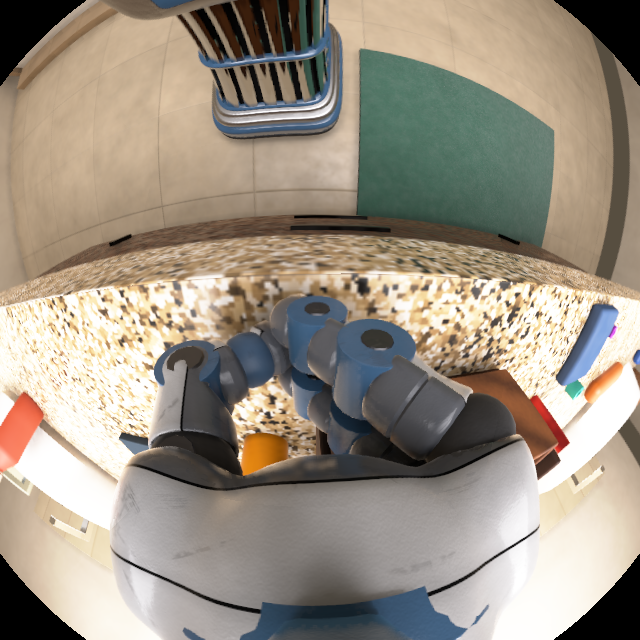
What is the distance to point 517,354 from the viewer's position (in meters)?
0.141

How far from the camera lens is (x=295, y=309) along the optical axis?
8.1 centimetres

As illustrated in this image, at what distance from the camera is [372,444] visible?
0.229 feet

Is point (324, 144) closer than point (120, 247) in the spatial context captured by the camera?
No

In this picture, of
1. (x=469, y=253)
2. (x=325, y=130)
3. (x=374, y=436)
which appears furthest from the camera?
(x=325, y=130)

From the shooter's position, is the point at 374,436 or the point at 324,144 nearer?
the point at 374,436

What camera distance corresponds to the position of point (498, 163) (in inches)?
30.09

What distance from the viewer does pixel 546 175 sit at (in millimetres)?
753

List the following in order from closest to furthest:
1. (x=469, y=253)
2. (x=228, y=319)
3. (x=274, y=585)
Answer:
(x=274, y=585) < (x=228, y=319) < (x=469, y=253)

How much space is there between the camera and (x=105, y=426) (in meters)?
0.167

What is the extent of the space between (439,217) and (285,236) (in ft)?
3.396

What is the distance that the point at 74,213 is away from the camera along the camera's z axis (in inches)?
28.84

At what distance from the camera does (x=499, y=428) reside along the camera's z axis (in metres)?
0.038

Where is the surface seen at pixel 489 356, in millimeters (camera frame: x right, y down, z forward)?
(120, 26, 138)

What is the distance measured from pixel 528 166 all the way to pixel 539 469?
1.517 meters

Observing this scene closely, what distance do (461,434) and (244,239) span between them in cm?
16.9

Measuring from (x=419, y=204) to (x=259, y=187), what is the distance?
26.96 inches

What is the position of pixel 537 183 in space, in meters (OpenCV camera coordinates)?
(1.238, -0.777, 0.789)

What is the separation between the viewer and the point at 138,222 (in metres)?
0.852

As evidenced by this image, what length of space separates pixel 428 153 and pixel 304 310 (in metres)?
1.095

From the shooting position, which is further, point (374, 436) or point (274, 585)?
point (374, 436)

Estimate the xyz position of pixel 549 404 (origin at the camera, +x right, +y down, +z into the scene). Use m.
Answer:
(0.325, 0.120, 0.211)

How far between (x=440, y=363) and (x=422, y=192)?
100.4 cm
